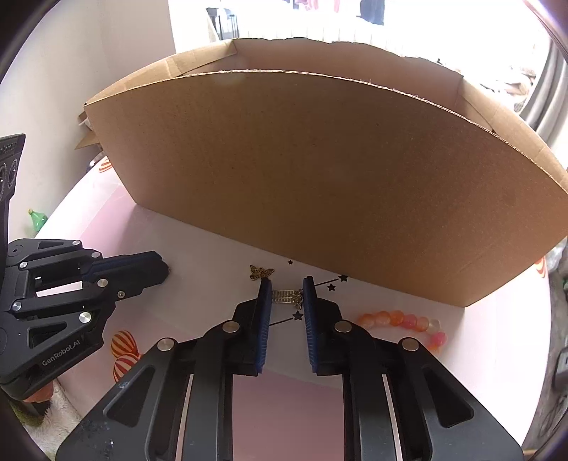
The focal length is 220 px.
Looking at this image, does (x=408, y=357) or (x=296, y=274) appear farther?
(x=296, y=274)

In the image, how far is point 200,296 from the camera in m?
0.111

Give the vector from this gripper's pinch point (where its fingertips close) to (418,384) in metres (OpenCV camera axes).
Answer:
(0.032, 0.002, -0.090)

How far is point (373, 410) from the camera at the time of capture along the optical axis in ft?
0.115

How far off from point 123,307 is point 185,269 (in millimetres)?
52

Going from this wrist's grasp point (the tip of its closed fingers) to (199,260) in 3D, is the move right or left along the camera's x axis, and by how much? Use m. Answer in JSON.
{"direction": "left", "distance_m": 0.057}

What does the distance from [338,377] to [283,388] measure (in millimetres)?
27

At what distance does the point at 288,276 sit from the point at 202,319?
0.177ft

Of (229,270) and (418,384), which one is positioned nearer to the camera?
(418,384)

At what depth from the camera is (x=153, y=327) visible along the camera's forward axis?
0.097 m

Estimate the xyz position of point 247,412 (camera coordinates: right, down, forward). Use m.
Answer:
(-0.021, 0.086, 0.078)

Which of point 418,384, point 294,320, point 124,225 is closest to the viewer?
point 418,384

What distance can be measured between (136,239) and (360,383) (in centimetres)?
16.2

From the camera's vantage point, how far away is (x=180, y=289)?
0.368ft

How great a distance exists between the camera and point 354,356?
53 mm

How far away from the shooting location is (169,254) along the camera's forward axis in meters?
0.124

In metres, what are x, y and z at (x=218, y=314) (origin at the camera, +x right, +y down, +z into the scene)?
(-0.039, 0.042, 0.106)

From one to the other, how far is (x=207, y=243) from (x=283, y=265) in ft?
0.165

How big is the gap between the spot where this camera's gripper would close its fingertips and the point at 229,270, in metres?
0.041

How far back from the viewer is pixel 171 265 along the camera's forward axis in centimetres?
12.1

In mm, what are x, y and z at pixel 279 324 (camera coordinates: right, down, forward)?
(-6, 46, 105)

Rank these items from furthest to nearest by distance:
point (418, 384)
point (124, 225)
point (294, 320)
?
point (124, 225), point (294, 320), point (418, 384)

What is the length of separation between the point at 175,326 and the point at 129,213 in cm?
11.0

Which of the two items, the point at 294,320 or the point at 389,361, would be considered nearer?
the point at 389,361

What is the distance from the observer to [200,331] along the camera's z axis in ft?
0.326

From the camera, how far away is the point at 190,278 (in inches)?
4.58
